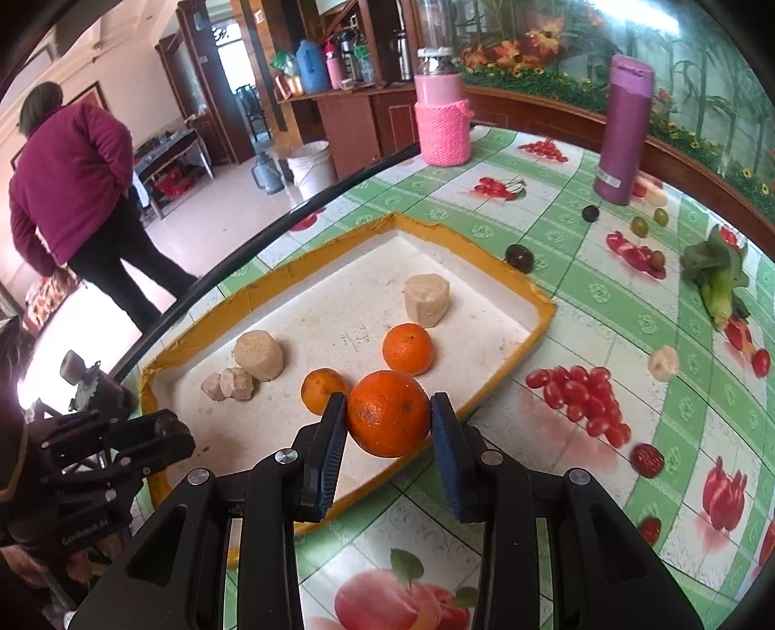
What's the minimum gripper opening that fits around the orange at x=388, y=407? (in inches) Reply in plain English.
I'd say 1.2 inches.
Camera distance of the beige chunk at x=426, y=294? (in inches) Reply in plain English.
I'd estimate 8.3 inches.
